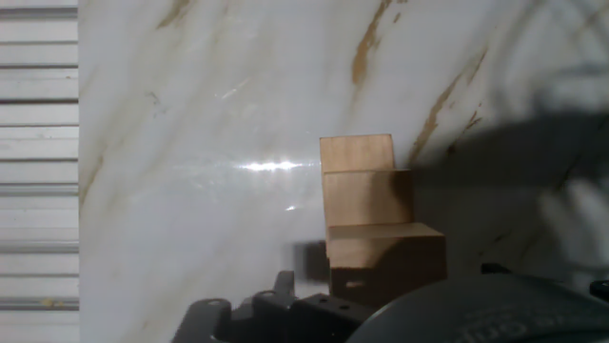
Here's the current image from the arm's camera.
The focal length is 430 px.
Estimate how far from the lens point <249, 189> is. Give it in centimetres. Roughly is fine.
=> 33 centimetres
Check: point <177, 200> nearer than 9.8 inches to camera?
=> Nope
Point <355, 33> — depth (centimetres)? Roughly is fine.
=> 33 centimetres
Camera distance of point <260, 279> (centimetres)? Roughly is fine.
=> 33 centimetres
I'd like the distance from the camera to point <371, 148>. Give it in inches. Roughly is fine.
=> 11 inches
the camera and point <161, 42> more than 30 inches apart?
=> Nope
